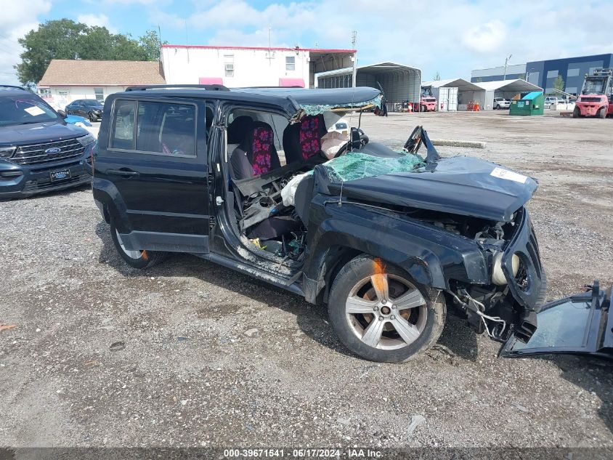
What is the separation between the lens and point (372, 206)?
3220 mm

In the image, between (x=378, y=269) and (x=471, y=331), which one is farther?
(x=471, y=331)

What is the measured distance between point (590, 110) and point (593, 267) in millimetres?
35742

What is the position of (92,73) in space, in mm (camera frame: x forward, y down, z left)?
(50676, -17746, 24191)

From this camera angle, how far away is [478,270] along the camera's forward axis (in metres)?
2.78

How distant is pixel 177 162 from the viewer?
4224 millimetres

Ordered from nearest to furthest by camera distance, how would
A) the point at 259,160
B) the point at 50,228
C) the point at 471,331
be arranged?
1. the point at 471,331
2. the point at 259,160
3. the point at 50,228

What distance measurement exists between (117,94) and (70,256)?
2219 mm

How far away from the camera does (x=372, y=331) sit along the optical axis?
10.7 feet

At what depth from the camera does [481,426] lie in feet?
8.87

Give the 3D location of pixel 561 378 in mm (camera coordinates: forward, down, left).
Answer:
(3112, 1035, -1770)

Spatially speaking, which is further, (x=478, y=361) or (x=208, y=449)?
(x=478, y=361)

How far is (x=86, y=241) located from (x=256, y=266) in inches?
130

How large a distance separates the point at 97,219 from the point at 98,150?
2.74 m

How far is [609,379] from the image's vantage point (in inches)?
121

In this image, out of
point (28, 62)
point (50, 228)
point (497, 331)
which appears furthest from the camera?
point (28, 62)

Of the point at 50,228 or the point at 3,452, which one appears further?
the point at 50,228

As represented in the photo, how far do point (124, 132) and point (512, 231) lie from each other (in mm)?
3736

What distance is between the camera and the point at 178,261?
536cm

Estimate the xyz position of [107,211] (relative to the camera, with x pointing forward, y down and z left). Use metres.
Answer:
(4.82, -0.20, 2.14)

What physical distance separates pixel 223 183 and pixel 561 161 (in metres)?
11.8

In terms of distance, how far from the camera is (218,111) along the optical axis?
13.4 ft

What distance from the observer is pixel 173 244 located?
442cm
